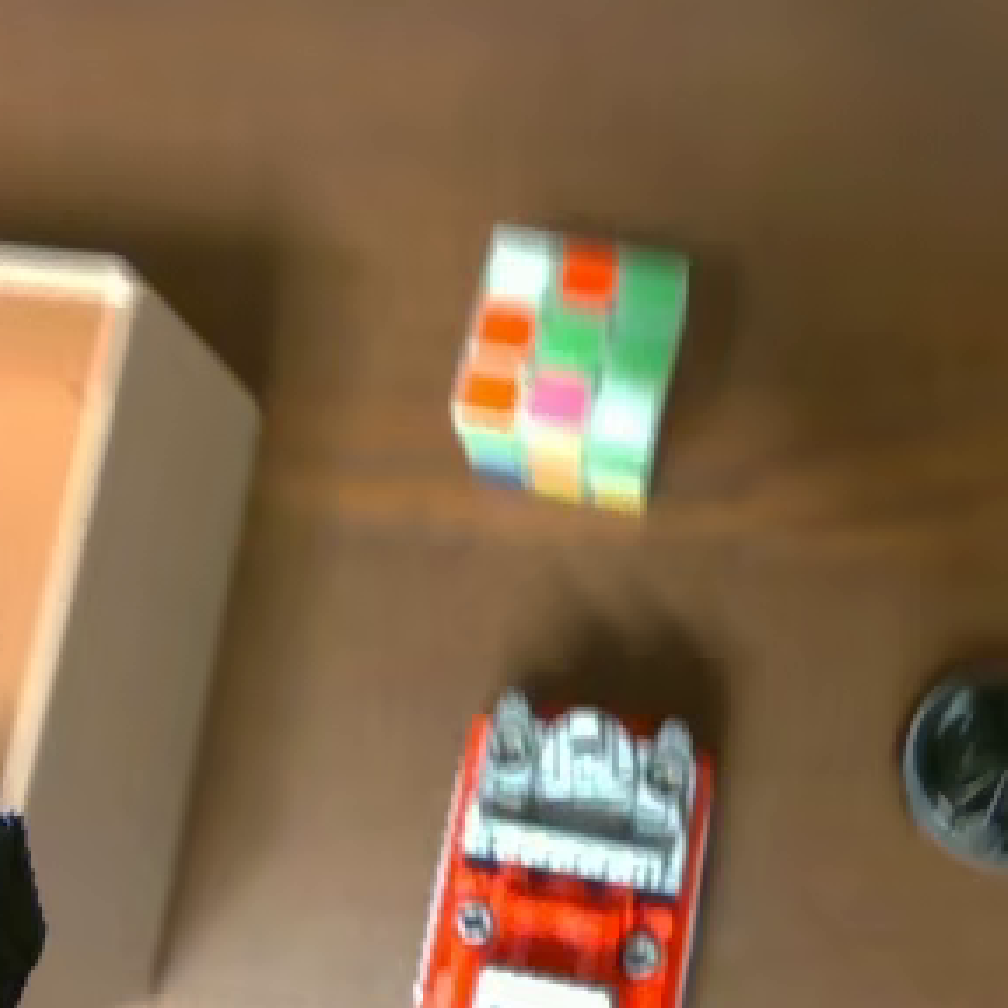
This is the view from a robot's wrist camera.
The multicoloured cube at pixel 582,306 has a width of 0.06 m.
The distance from the camera to the toy at pixel 558,939 is 0.27 m.
The depth of the multicoloured cube at pixel 582,306 is 0.31 m.
